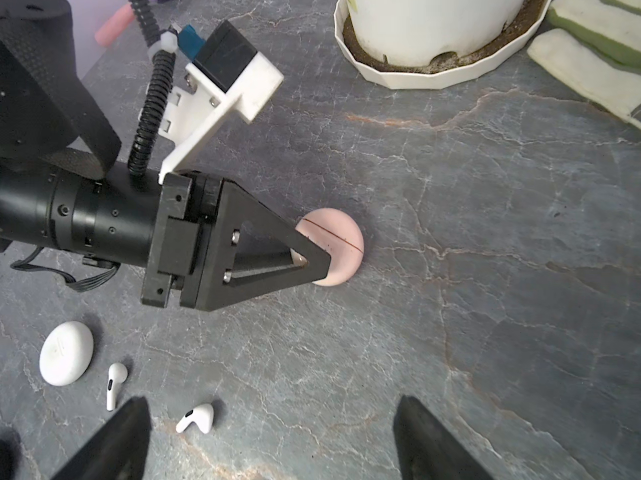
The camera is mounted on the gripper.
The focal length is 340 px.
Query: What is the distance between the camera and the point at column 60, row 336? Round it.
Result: About 27 centimetres.
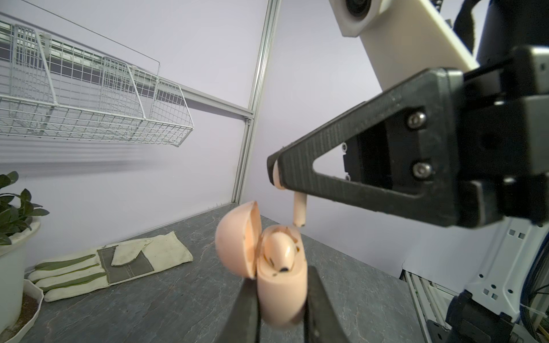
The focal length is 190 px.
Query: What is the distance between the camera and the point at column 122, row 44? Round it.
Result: About 40 centimetres.
